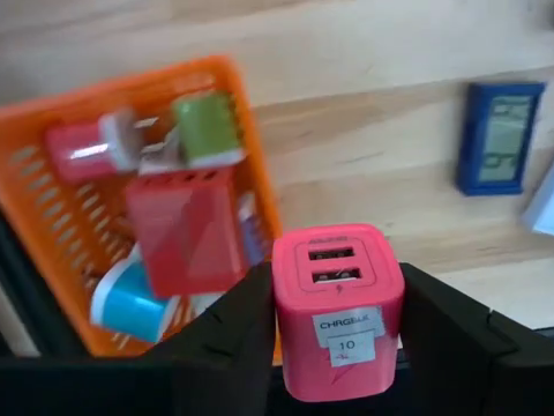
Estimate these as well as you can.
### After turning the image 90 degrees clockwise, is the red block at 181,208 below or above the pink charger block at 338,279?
above

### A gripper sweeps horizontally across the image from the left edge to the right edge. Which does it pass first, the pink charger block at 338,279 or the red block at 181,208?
the red block

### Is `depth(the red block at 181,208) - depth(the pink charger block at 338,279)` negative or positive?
positive

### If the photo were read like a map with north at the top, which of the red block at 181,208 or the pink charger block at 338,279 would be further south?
the pink charger block

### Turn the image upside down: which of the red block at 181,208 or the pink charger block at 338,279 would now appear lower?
the red block

